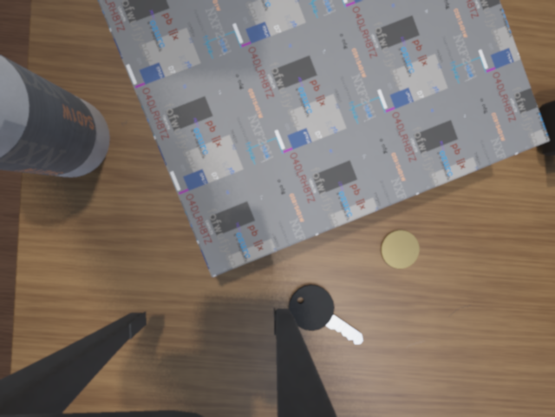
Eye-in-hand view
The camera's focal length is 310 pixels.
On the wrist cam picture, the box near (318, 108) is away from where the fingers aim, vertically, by 10 cm up.
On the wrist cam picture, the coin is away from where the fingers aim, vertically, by 3 cm up.
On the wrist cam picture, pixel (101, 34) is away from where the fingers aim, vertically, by 16 cm up.
